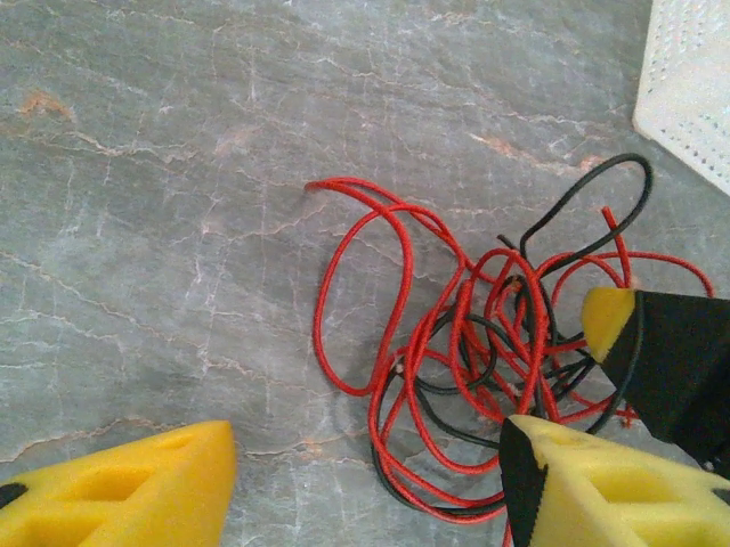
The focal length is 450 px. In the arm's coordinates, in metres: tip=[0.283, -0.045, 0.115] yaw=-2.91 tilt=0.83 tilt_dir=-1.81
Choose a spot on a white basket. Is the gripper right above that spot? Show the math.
White basket: pixel (682, 103)
Where the gripper would land: (255, 420)
Error right in the picture ≈ 0.263 m
Error up in the picture ≈ 0.198 m
Picture right, in the arm's axes = (cos(yaw), sin(yaw)) = (cos(-2.91), sin(-2.91)) = (-0.973, -0.230)
Picture up, in the arm's axes = (-sin(yaw), cos(yaw)) = (0.230, -0.973)
Move = error right · picture right + error up · picture up = 0.263 · (-0.973, -0.230) + 0.198 · (0.230, -0.973) = (-0.210, -0.253) m
New position = tip + move = (0.283, -0.045) + (-0.210, -0.253) = (0.073, -0.298) m
Distance to move = √((-0.210)² + (-0.253)²) = 0.329 m
Lined up (within 0.02 m)? 0.329 ≥ 0.02, so no
